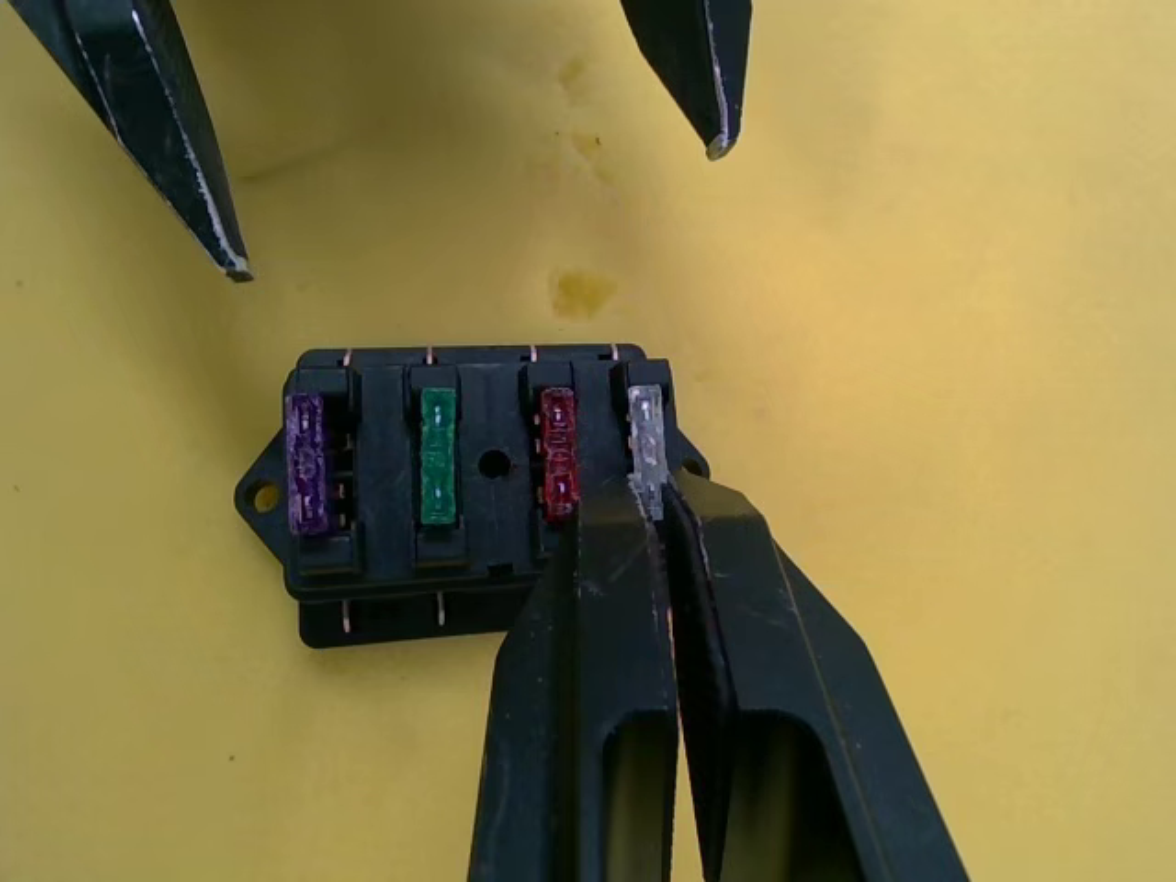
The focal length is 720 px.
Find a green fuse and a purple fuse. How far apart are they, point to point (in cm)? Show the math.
Green fuse: at (436, 458), depth ≈ 12.1 cm
Purple fuse: at (307, 465), depth ≈ 11.6 cm
Gap across the image ≈ 2.0 cm
Depth gap = 12.1 − 11.6 = 0.5 cm
Straight-line distance = √(gap across the image² + depth gap²) = √(2.0² + 0.5²) = 2.1 cm
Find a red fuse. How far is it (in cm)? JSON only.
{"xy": [555, 454], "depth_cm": 11.8}
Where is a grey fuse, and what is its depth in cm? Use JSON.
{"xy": [644, 447], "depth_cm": 11.3}
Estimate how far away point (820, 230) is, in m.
0.167
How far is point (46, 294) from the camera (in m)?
0.131
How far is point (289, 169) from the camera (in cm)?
14.5
